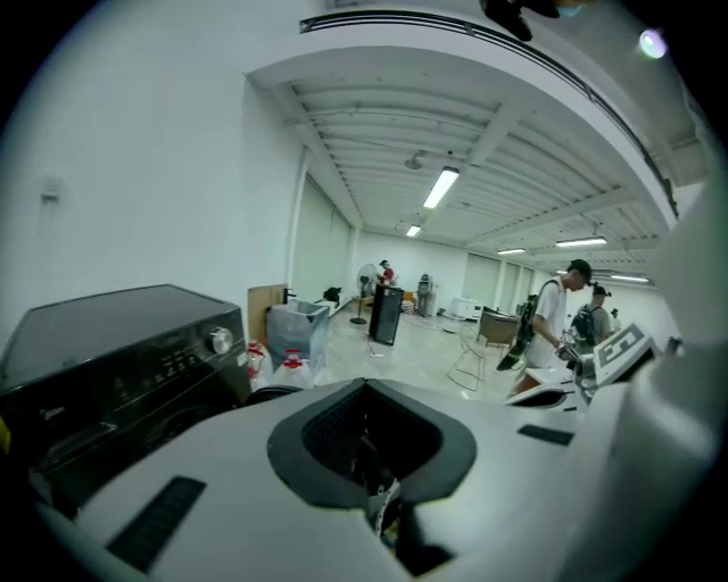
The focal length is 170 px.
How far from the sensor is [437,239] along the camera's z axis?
5.454m

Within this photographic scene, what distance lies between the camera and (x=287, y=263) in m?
1.921

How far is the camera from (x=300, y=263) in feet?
8.490

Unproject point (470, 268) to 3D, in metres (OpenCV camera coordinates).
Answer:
(3.717, -0.891, 5.331)

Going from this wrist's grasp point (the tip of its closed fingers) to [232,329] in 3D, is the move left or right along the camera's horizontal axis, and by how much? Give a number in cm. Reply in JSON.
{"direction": "left", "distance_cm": 36.7}

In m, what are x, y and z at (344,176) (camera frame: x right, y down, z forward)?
(-0.334, -2.168, 2.788)

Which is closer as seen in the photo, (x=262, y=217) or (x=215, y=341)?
(x=215, y=341)

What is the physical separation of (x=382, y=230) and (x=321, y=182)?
3494 mm

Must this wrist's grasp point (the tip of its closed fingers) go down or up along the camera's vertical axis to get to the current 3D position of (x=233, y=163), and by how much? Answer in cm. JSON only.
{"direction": "up", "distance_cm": 100.3}

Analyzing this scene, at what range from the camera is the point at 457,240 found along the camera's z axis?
532.0cm

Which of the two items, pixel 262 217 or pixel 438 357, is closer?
pixel 262 217

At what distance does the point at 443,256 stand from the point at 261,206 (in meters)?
5.581

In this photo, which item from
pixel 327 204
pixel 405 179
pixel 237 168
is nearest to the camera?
pixel 237 168

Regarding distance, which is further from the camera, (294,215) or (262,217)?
(294,215)

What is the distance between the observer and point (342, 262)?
5149 millimetres

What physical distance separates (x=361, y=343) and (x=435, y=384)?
1.407 metres

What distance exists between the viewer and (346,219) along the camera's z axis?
15.542 ft

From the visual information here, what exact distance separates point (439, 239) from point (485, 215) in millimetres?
2327

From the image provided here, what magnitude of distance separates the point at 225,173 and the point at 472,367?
377.6 cm

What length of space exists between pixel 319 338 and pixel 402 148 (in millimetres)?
2537

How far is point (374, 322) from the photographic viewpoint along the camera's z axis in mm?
3182

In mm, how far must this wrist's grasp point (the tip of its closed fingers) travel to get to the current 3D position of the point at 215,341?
427

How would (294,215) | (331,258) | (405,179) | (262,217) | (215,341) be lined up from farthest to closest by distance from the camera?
(331,258) → (405,179) → (294,215) → (262,217) → (215,341)

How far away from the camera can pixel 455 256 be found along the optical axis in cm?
540.5

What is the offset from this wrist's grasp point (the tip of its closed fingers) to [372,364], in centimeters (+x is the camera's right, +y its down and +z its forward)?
(13.5, 92.9, 220.6)

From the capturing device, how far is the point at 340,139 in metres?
1.757

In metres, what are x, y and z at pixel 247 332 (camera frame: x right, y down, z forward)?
(-1.046, 0.346, 1.383)
